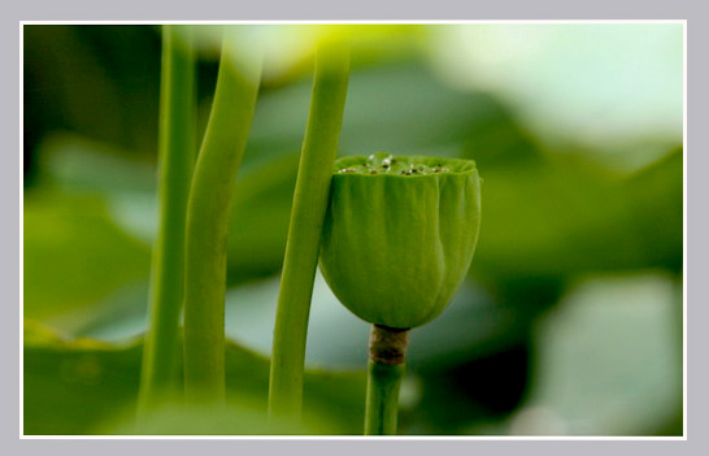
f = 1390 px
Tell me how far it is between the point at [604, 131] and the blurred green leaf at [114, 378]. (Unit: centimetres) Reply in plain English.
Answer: Straight-line distance, the point at [604, 131] to the blurred green leaf at [114, 378]: 45.8 cm.
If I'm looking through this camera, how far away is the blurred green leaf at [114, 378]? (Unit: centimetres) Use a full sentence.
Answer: In this image, the depth of the blurred green leaf at [114, 378] is roughly 92.9 cm.
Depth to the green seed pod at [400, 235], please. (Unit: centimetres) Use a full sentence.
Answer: The green seed pod at [400, 235] is at a depth of 79.3 cm.
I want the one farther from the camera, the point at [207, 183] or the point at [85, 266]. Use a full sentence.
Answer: When the point at [207, 183] and the point at [85, 266] are compared by camera distance, the farther is the point at [85, 266].
